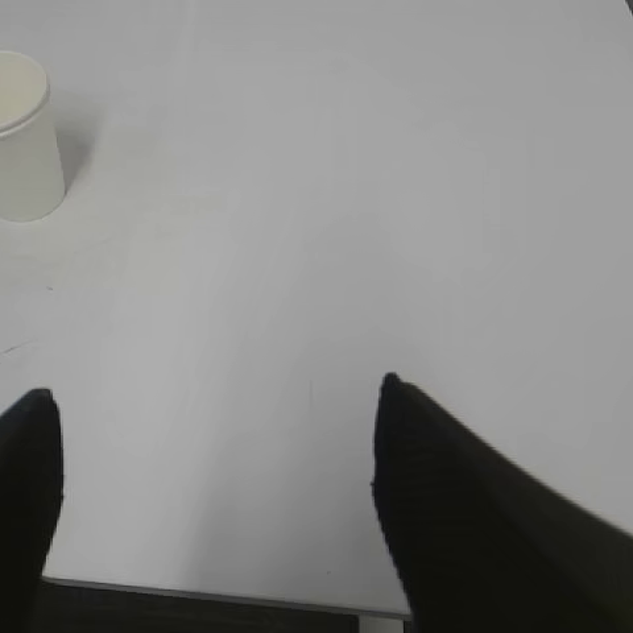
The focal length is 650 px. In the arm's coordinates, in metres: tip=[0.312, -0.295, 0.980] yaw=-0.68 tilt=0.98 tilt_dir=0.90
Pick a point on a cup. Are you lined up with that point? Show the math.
Cup: pixel (1, 132)
Where the gripper would land, going straight down: (218, 591)
Offset right in the image ≈ -0.119 m
Offset up in the image ≈ 0.227 m
Image right, in the arm's axes = (cos(yaw), sin(yaw)) = (cos(-0.68), sin(-0.68)) = (0.778, -0.629)
Image up, in the arm's axes = (-sin(yaw), cos(yaw)) = (0.629, 0.778)
Move = offset right × image right + offset up × image up = -0.119 × (0.778, -0.629) + 0.227 × (0.629, 0.778) = (0.050, 0.251) m
Target = tip + move = (0.312, -0.295) + (0.050, 0.251) = (0.362, -0.044) m
Distance to move = √(0.050² + 0.251²) = 0.256 m
Lined up (within 0.02 m)? 0.256 ≥ 0.02, so no
